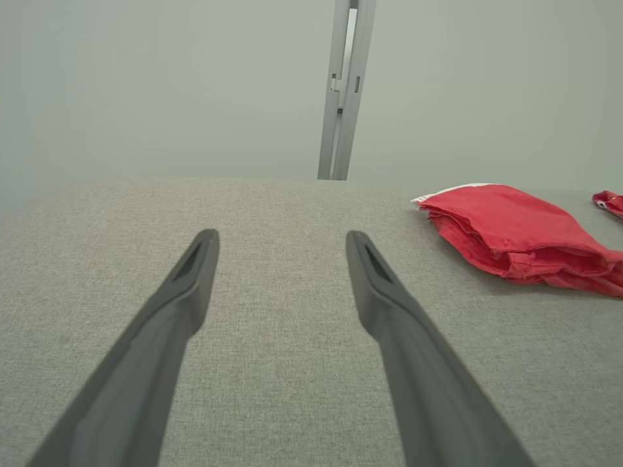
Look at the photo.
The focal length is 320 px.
What's the z-distance of the surface at (2, 41) from the camera? (Unit: mm) Digits only. Answer: 581
Tell me the distance from the viewpoint to the surface at (256, 384). (Unit: mm) Digits only. Answer: 213
Need the closer of the surface at (13, 161) and the surface at (273, 370) to the camera. Answer: surface at (273, 370)
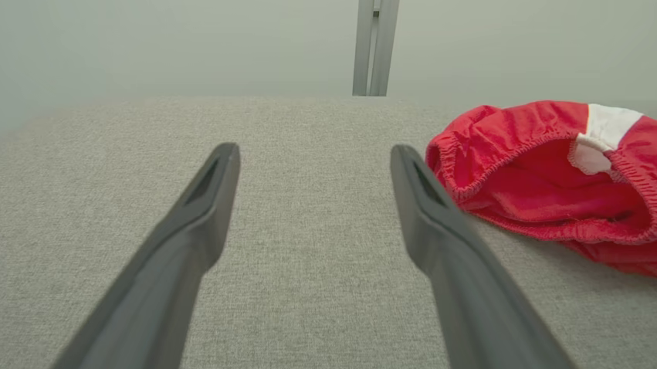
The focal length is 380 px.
What's the z-distance of the surface at (547, 117) from the camera? (Unit: mm) Digits only. Answer: 279
Tell me the distance from the viewpoint to the surface at (69, 39). (Unit: mm) Digits only. Answer: 723
Need the closer of the surface at (59, 210) and the surface at (644, 96) to the camera. Answer: surface at (59, 210)
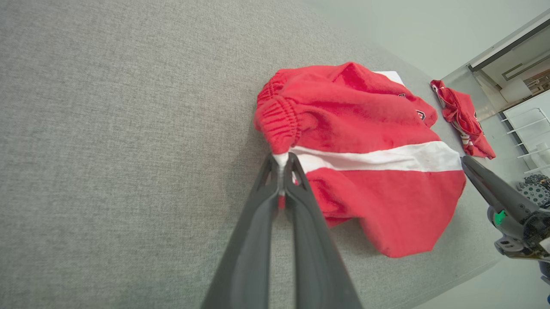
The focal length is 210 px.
What's the z-distance of the surface at (123, 196) from the camera? (Unit: mm) Digits only. Answer: 125
Tell me the distance from the viewpoint to the surface at (187, 184). (Unit: mm) Digits only. Answer: 144
Need the closer of the surface at (131, 192) and the surface at (493, 88) to the camera. Answer: surface at (131, 192)
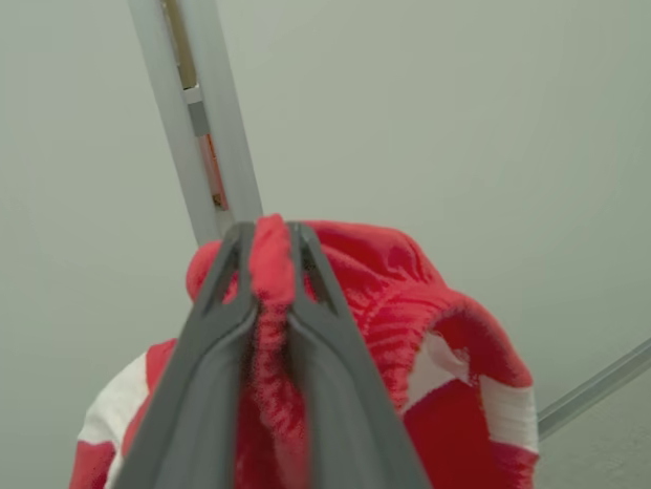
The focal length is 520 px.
What's the z-distance of the surface at (132, 332) from the camera? (Unit: mm) Digits only. Answer: 571
Tell me the distance from the viewpoint to the surface at (175, 202). (Unit: mm) Digits only. Answer: 559
Need the closer of the surface at (621, 357) and the surface at (28, 258) to the camera. Answer: surface at (28, 258)
